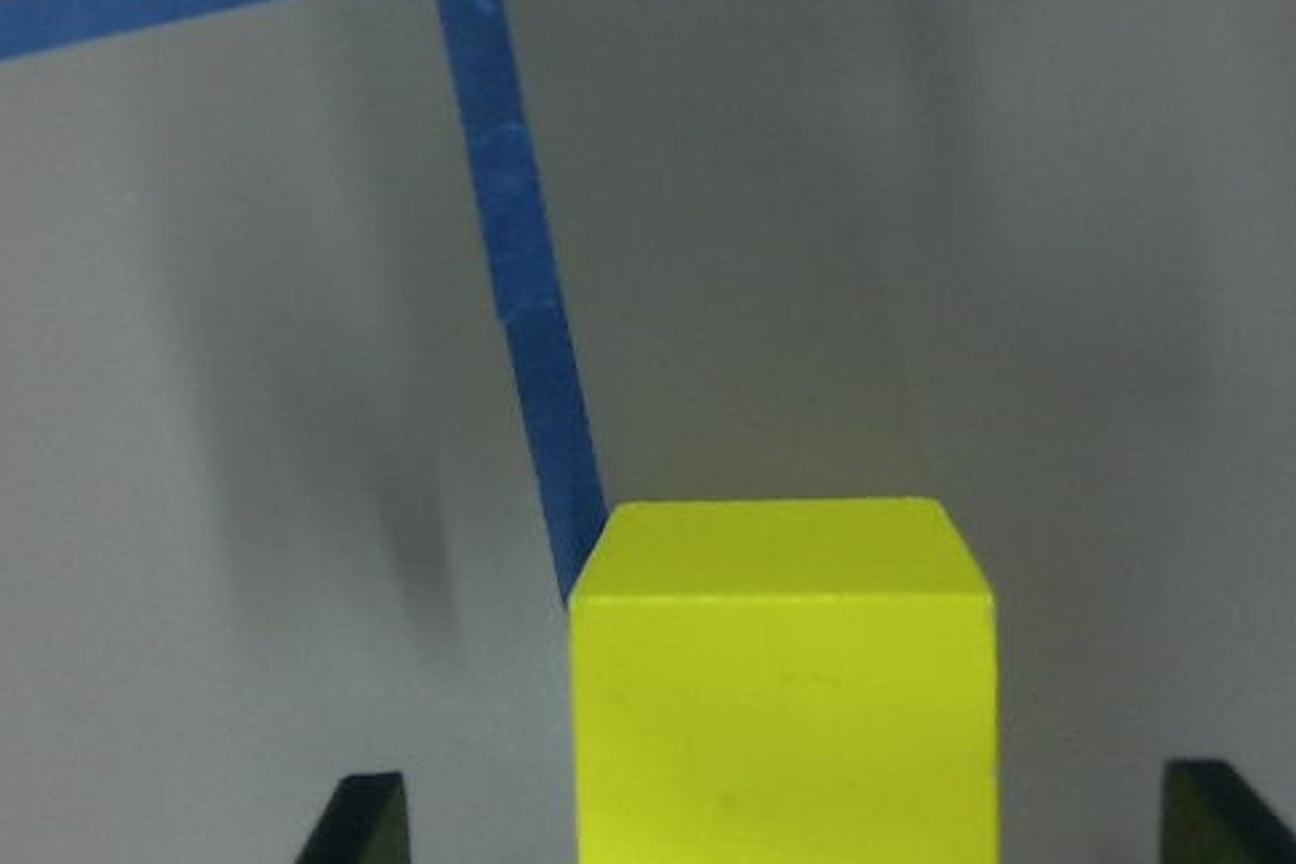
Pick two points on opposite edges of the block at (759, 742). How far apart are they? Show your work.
Real size: about 4.6 cm
Opposite edges: (577, 742), (996, 742)
Apparent size = 996 - 577 = 419 px
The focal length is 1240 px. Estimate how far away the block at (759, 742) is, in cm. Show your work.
Distance from the camera = focal length * real size / apparent size = 1240 * 4.6 / 419 = 13.6 cm
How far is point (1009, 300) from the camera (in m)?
0.18
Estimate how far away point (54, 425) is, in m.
0.19
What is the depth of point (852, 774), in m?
0.14
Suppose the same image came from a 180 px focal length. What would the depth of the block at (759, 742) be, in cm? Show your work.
Distance from the camera = focal length * real size / apparent size = 180 * 4.6 / 419 = 2.0 cm
